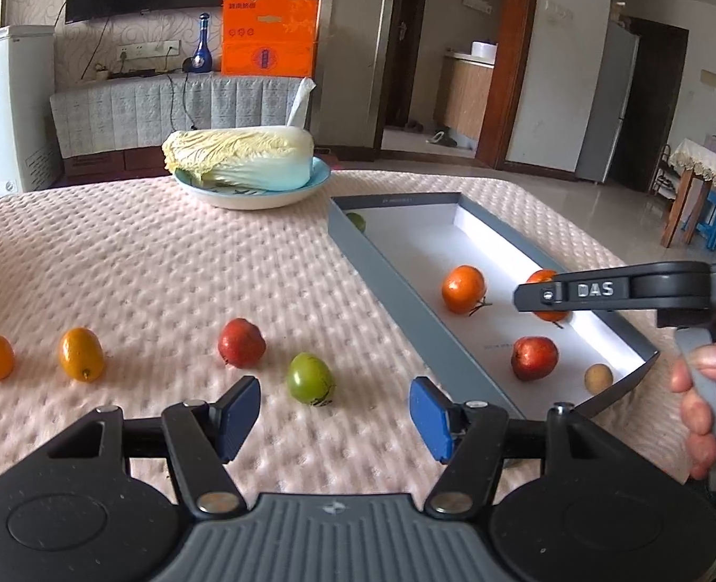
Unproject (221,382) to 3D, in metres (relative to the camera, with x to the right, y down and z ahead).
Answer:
(-0.087, 0.059, 0.238)

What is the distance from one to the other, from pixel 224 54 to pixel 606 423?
180.9cm

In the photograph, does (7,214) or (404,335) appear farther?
(7,214)

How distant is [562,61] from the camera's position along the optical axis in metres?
2.255

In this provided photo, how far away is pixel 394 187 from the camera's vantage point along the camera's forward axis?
22.56 inches

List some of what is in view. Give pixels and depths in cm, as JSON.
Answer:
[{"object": "green fruit", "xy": [311, 378], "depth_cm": 22.6}, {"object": "plate", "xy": [253, 202], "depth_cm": 42.4}, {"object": "cabbage", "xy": [239, 160], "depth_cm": 44.7}, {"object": "desk", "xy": [126, 257], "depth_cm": 33.9}, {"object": "red fruit", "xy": [242, 343], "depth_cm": 23.9}]

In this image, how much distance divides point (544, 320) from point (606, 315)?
6.1cm

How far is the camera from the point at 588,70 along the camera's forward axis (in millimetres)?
2341

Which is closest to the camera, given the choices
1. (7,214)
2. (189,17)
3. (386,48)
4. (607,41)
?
(7,214)

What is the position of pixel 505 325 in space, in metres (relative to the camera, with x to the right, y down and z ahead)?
(0.129, 0.030, 0.326)

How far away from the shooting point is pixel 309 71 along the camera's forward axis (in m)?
1.558

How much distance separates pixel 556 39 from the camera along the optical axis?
7.004 feet

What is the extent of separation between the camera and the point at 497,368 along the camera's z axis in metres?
0.280

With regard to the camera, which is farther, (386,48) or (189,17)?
(386,48)

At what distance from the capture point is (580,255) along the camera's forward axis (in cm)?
48.4

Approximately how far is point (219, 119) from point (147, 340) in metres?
1.604

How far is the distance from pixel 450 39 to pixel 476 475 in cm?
393.9

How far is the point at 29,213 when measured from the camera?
38.2cm
